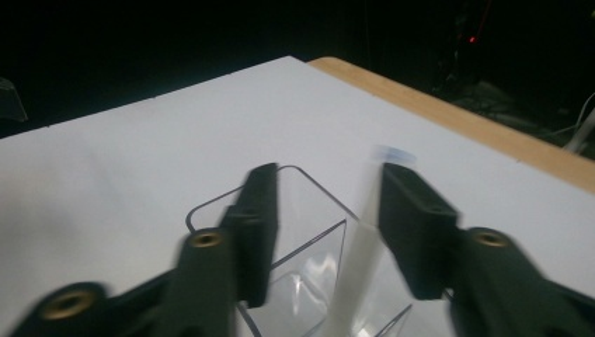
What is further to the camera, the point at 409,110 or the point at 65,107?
the point at 65,107

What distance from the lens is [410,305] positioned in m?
0.205

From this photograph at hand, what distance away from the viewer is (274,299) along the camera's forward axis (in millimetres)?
210

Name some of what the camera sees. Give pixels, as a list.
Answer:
- white stick [354,274]

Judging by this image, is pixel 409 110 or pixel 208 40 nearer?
pixel 409 110

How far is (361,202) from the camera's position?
0.282m

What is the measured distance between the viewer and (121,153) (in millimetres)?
336

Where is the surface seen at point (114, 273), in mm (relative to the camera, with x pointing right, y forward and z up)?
(-136, 225, -78)

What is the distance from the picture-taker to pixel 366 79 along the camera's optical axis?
0.536 metres

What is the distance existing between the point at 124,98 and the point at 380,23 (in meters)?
1.238

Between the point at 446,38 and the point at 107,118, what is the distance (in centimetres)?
160.9

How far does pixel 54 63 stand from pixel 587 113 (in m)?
1.878

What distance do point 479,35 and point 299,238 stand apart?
1.967m

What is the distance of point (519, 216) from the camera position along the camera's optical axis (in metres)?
0.270

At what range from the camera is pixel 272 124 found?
38.8 centimetres

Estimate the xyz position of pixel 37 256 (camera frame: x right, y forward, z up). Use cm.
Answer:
(-20.2, 23.5, -6.8)

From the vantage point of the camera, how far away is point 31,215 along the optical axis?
267 mm

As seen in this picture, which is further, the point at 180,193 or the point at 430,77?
the point at 430,77
